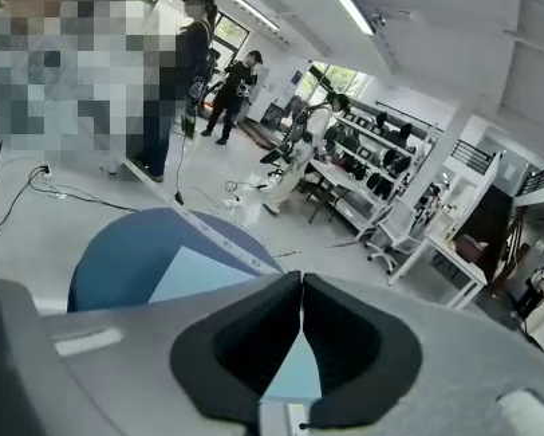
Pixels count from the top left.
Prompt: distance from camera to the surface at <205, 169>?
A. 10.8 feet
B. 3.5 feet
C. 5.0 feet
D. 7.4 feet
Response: D

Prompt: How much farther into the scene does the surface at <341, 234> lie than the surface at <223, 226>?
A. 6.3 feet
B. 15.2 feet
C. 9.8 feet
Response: A

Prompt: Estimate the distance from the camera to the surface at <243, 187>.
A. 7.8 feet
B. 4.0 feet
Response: A

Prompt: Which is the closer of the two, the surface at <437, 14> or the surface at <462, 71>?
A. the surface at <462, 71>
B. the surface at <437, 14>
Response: B

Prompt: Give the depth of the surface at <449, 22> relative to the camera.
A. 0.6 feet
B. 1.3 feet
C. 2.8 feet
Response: C

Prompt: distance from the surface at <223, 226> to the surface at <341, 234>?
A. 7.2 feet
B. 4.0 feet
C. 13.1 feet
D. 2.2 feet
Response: A

